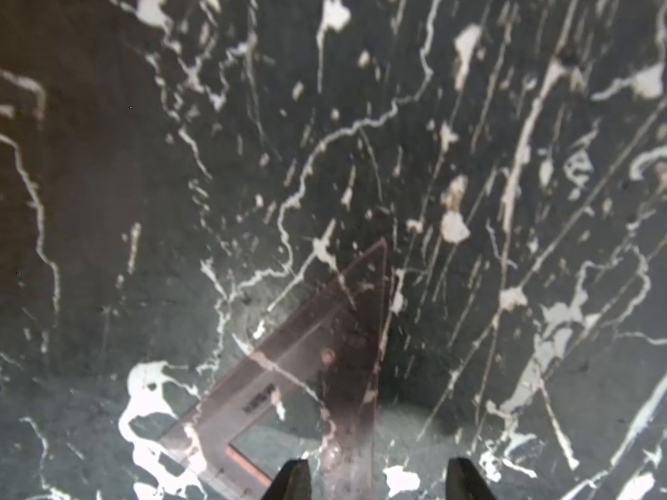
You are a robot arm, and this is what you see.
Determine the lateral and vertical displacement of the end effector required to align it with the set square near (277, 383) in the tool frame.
2.9 cm left and 1.3 cm up should do it.
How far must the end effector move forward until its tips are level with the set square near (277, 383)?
1.7 cm along the approach axis.
